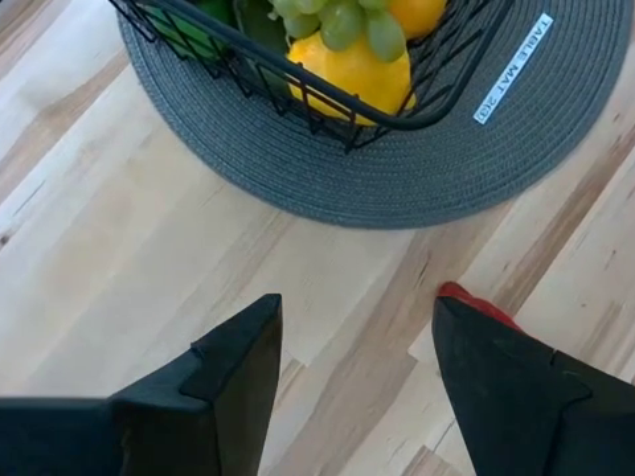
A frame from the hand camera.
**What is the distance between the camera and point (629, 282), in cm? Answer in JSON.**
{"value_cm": 28.5}

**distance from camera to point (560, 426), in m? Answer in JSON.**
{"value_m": 0.058}

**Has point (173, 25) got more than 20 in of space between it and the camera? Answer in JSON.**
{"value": false}

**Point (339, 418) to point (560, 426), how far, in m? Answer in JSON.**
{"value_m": 0.231}

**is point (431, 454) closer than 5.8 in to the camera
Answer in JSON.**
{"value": false}

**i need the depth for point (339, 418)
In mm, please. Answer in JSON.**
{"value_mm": 271}

